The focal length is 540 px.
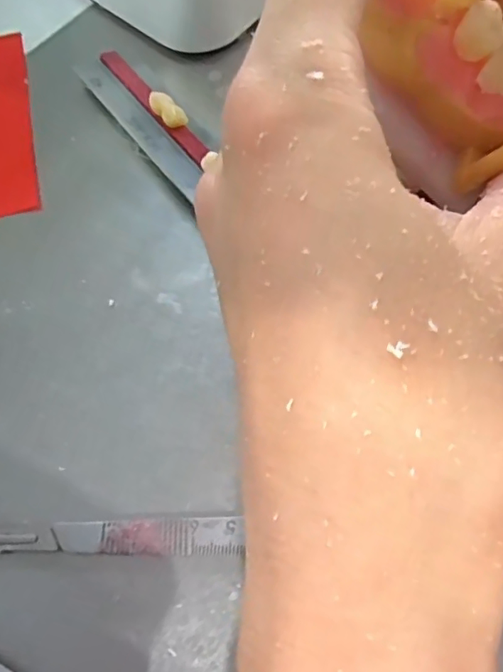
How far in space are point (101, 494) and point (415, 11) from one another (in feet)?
0.450

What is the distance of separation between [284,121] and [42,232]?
0.125 m

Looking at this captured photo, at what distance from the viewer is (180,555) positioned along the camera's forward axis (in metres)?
0.142

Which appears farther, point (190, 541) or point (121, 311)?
point (121, 311)

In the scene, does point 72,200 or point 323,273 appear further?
point 72,200

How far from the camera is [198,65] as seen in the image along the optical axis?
0.208 meters

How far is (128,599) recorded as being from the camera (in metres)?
0.141

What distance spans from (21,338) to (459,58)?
0.142m

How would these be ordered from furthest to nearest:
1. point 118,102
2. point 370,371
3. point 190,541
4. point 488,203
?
point 118,102
point 190,541
point 488,203
point 370,371

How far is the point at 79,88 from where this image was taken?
0.202 m

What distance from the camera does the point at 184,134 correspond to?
7.42 inches

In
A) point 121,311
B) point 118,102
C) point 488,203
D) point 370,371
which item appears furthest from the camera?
point 118,102

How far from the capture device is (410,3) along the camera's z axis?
10.9 centimetres

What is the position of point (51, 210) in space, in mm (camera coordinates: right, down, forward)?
(-66, -42, 189)

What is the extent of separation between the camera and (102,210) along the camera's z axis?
185 millimetres

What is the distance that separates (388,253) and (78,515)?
11.4 cm

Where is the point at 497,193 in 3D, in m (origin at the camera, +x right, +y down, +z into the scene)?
(0.049, -0.028, 0.107)

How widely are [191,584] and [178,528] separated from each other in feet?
0.048

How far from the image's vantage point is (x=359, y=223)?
81 millimetres

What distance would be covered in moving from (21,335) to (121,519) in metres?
0.068

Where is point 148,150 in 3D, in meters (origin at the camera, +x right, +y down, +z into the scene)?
(-0.034, -0.062, 0.188)

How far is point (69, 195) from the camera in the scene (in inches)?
7.45

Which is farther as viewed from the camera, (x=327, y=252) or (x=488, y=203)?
(x=488, y=203)
